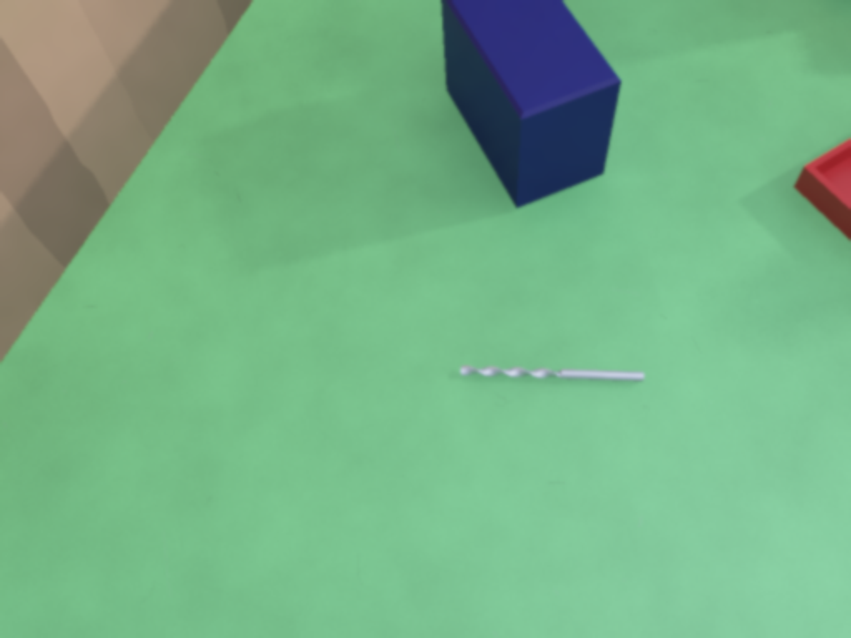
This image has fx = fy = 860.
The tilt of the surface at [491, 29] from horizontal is 0°.
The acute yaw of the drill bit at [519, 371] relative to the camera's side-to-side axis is 4°.
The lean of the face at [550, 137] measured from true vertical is 0°.
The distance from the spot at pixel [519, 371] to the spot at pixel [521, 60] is 4in.
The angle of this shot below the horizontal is 62°.
